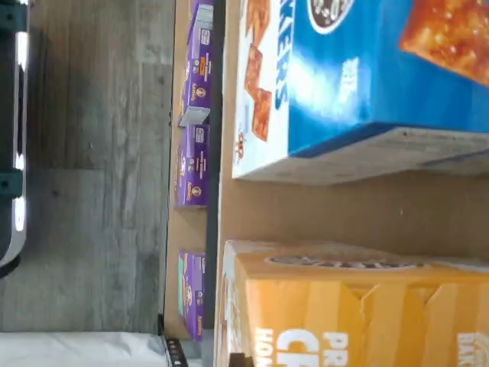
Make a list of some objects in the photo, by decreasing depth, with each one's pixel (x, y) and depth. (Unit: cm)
- purple box: [195, 95]; 79.3 cm
- purple box: [192, 183]; 78.2 cm
- purple box: [194, 280]; 78.0 cm
- blue cracker box: [329, 92]; 16.5 cm

